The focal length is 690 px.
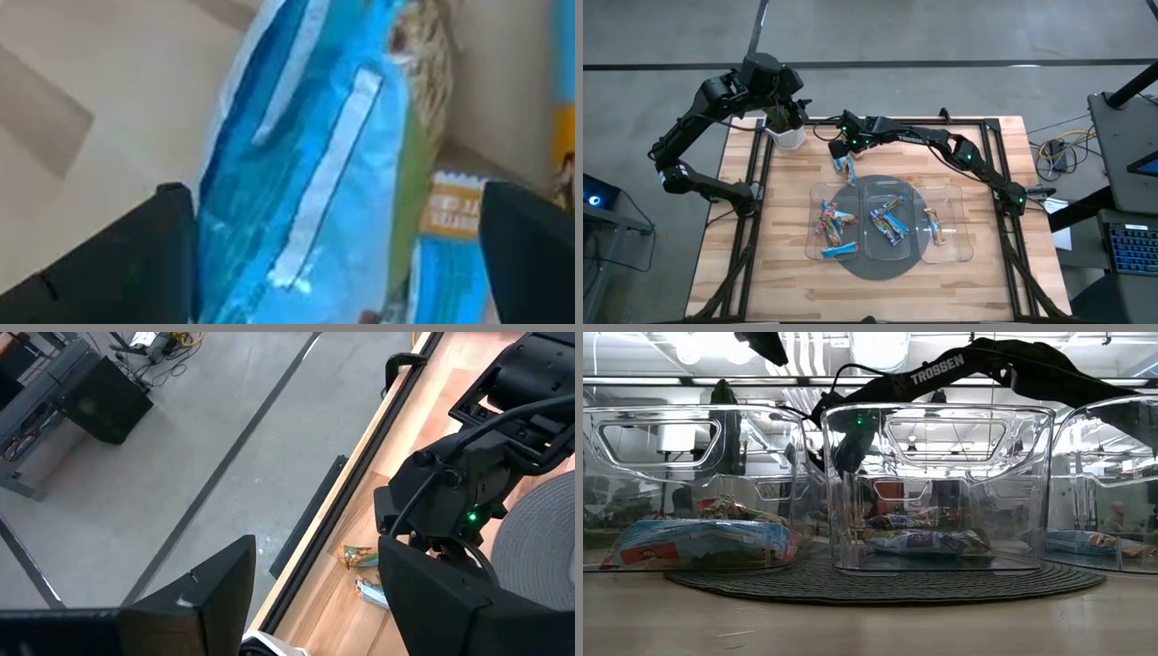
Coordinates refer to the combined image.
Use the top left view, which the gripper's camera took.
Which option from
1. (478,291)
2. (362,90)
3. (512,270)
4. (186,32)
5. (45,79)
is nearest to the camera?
(512,270)

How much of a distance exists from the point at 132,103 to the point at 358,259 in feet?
0.306

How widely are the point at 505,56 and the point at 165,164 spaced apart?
0.095m

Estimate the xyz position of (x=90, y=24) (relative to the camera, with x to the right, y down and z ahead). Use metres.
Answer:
(-0.059, -0.041, 0.203)

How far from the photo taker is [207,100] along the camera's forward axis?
0.188 m

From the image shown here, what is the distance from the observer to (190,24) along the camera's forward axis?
19.0cm

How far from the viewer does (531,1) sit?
154 millimetres

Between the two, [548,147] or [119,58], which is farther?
[119,58]

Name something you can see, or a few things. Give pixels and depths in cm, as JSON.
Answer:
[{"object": "light blue bar", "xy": [324, 263], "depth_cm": 13.4}]

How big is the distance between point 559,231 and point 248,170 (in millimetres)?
74

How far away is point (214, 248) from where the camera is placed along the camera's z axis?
14.7cm

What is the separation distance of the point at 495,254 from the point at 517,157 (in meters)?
0.058

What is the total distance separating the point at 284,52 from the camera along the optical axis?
0.485ft

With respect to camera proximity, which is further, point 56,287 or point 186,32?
point 186,32

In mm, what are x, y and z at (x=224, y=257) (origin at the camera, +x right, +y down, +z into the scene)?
(-13, 19, 144)

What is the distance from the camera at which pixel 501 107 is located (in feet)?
0.517

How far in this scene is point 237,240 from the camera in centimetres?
14.4

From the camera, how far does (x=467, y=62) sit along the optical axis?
0.526ft
